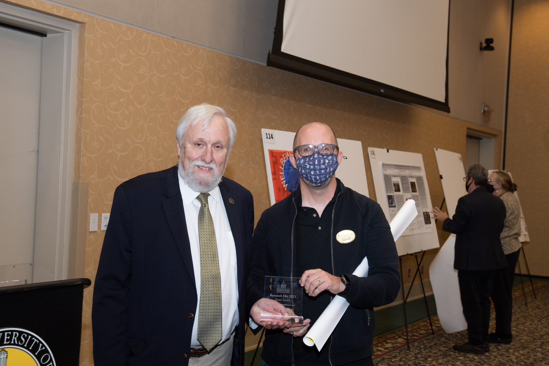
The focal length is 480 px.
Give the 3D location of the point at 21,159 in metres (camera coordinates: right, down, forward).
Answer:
(-1.61, -0.15, 3.09)

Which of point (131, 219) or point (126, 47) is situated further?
point (126, 47)

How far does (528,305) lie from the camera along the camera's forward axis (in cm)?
656

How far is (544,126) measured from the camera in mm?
8841

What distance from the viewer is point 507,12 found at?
30.2ft

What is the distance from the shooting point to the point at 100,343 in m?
1.57

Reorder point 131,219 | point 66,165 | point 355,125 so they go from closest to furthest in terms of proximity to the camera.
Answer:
point 131,219, point 66,165, point 355,125

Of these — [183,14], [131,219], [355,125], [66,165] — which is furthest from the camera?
[355,125]

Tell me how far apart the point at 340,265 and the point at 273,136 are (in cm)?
219

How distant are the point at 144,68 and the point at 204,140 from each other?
1.91 meters

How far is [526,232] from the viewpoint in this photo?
7.67m

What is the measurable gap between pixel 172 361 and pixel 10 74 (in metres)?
2.32

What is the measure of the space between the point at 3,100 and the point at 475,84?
7.31 metres

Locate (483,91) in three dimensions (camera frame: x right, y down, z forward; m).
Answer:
(3.66, -1.60, 8.40)

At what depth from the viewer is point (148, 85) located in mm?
3434

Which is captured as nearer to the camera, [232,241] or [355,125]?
[232,241]

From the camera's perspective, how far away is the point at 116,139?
10.6 feet

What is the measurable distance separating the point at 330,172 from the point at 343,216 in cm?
17

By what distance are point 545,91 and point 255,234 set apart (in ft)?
28.9

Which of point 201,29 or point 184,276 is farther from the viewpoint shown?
point 201,29

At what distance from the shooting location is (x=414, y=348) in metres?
4.52

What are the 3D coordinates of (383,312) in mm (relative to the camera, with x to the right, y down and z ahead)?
(1316, 1566, 5772)

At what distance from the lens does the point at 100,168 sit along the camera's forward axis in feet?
10.3
